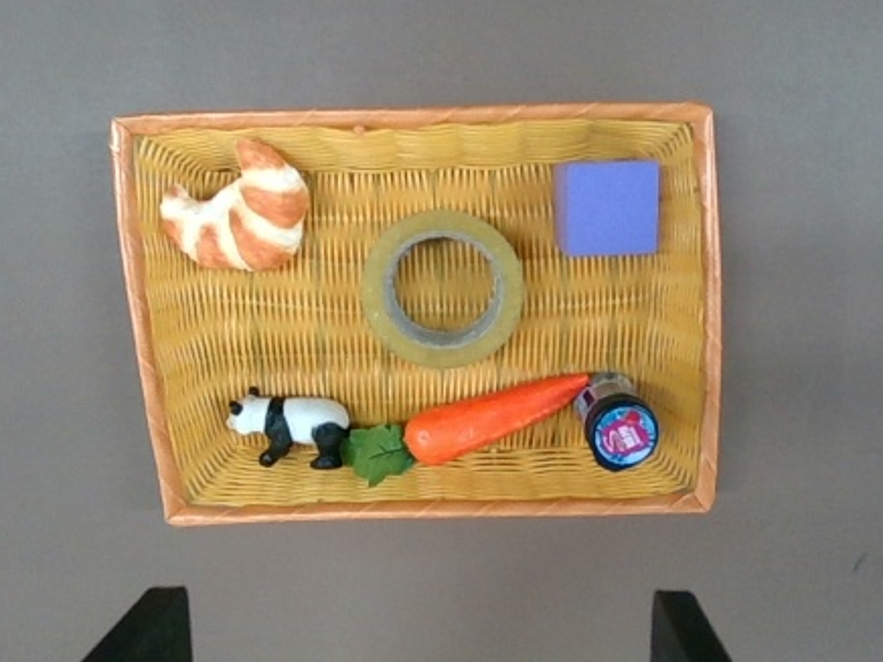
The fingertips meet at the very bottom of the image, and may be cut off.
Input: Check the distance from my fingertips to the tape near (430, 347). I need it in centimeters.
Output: 39.7
